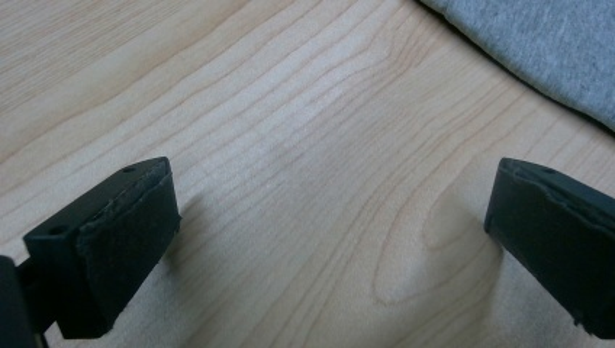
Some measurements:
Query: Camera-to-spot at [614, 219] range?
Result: ~5.6 centimeters.
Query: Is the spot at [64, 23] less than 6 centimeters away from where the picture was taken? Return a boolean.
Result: False
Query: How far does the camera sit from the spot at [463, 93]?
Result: ~11.5 centimeters.
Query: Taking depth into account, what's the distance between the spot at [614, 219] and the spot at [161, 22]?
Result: ~15.0 centimeters.
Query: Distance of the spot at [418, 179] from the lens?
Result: ~10.1 centimeters.
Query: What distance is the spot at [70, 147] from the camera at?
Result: ~10.3 centimeters.
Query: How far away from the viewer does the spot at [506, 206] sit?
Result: ~7.7 centimeters.
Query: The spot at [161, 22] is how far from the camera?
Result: ~12.6 centimeters.
